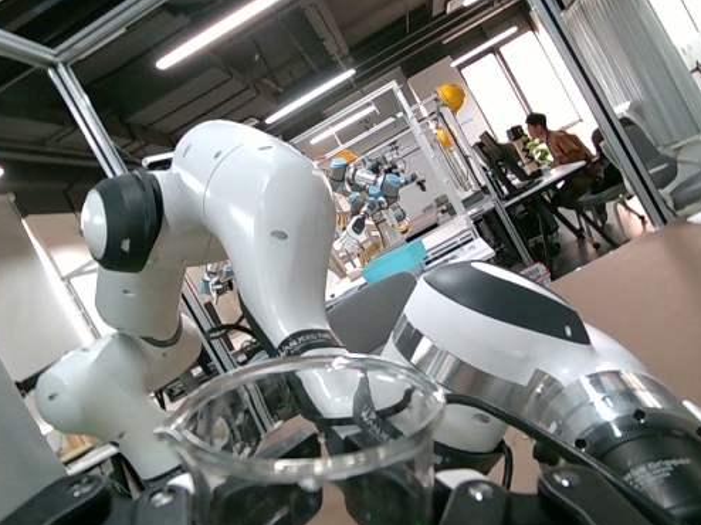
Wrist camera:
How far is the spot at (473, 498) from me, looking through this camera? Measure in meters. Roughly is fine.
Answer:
0.11 m
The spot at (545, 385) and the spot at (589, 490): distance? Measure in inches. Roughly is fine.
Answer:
9 in
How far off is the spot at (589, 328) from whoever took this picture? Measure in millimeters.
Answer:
351 mm
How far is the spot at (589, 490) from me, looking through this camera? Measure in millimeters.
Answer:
99 mm
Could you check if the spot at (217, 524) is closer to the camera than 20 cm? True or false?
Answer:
true
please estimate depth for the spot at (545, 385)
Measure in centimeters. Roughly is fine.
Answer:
32 cm
